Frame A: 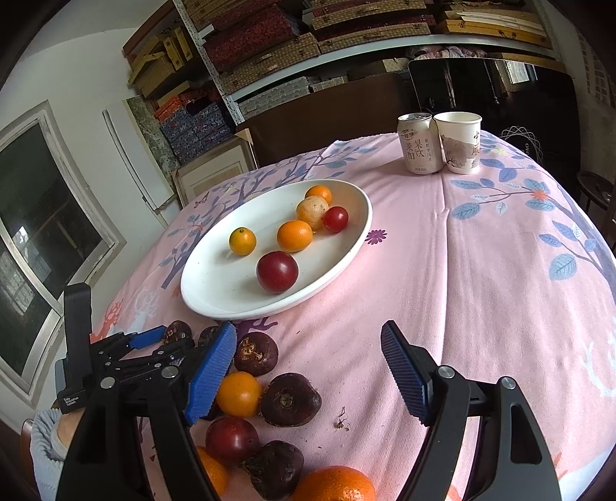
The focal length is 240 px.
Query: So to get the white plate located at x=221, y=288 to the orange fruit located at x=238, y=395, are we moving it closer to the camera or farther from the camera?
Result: closer
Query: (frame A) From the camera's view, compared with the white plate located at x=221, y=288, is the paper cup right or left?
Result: right
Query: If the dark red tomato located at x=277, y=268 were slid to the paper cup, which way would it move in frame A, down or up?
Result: up
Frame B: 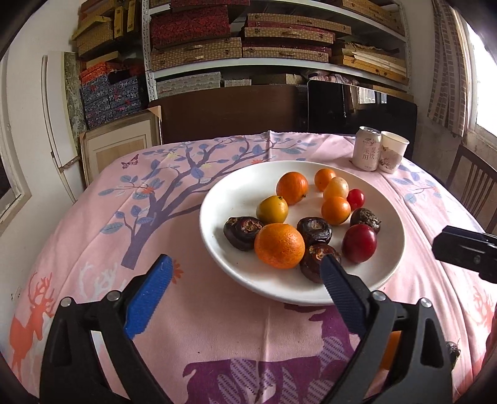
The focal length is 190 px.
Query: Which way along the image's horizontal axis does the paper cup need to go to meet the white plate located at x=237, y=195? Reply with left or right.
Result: left
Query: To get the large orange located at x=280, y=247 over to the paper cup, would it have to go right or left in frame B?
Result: right
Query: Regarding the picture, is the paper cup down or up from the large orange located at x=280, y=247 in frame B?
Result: up
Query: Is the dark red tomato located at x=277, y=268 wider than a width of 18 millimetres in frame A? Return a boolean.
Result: true
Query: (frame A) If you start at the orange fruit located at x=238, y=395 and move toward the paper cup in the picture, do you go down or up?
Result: up
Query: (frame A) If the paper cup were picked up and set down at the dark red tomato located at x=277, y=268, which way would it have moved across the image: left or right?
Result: left
